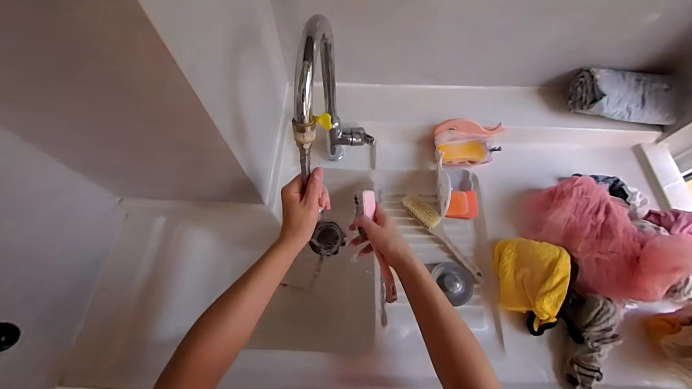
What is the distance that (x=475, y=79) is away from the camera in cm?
79.8

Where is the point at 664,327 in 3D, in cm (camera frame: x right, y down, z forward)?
(56.1, 23.4, 51.8)

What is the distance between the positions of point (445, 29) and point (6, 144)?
88.0cm

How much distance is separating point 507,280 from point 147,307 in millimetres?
713

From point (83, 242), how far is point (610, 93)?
1145 millimetres

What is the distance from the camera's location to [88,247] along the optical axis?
58.2cm

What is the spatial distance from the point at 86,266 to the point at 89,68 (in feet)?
1.221

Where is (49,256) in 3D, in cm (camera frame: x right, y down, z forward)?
(-52.8, 11.1, 52.3)

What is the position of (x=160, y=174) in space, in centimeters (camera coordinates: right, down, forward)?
(-48.5, -5.1, 76.9)

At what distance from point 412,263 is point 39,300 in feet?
2.099

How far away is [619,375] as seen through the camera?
58.8cm

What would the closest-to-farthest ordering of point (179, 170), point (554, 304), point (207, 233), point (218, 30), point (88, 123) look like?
point (218, 30) → point (554, 304) → point (88, 123) → point (207, 233) → point (179, 170)

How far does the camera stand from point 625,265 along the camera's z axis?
1.701ft

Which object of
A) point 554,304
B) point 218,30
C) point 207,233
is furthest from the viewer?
point 207,233

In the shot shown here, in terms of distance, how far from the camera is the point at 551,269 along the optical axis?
515 millimetres

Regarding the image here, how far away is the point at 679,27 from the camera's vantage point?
2.017 feet

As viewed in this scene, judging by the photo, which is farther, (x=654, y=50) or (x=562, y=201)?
(x=654, y=50)

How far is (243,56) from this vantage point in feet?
1.479

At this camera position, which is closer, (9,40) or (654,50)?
(9,40)

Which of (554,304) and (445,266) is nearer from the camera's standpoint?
(554,304)

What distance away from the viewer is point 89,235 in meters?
0.585

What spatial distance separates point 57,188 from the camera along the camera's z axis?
1.739ft

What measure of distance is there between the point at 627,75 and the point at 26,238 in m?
1.230
